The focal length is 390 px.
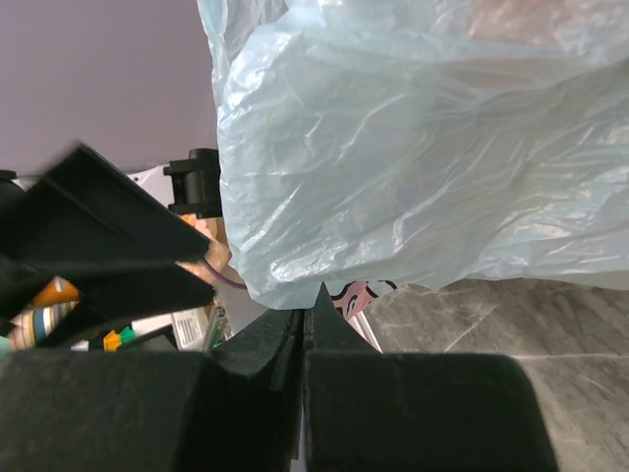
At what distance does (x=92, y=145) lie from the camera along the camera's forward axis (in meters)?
0.733

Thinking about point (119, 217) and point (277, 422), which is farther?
point (119, 217)

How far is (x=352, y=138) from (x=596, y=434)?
25.2 centimetres

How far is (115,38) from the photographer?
599mm

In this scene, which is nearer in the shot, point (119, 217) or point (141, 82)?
point (119, 217)

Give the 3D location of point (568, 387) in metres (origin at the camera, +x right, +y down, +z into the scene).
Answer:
(0.157, 0.098, 0.244)

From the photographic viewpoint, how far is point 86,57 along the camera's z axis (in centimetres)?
60.4

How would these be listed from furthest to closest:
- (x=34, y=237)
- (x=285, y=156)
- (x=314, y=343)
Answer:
(x=34, y=237)
(x=285, y=156)
(x=314, y=343)

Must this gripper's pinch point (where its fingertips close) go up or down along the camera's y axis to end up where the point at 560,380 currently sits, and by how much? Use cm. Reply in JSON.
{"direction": "down", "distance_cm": 7.6}

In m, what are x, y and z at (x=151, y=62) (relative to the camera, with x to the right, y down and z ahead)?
(-0.290, -0.292, 0.652)

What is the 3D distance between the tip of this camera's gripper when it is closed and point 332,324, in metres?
0.056

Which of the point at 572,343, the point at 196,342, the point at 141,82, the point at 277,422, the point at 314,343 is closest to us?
the point at 277,422

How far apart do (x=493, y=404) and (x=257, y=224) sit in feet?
0.291

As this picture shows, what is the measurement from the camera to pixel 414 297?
1.170 ft

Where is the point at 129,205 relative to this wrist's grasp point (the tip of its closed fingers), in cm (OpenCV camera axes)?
(-9.0, -3.3, 4.2)

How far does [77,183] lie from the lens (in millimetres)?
185

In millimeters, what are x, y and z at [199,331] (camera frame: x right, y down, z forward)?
(-462, 366, 1445)

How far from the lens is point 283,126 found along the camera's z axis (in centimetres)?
10.3

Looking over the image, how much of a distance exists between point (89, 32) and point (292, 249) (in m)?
0.653

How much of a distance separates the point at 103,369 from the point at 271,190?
80 millimetres

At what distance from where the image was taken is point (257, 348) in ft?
0.260

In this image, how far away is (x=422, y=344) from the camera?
355 millimetres

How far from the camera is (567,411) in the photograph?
24.6cm

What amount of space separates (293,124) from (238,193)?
2.5 centimetres

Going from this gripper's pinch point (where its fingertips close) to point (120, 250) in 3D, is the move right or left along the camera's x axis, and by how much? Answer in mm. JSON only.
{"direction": "left", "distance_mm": 89}

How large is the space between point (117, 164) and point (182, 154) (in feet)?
0.429

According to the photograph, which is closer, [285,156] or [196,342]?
[285,156]
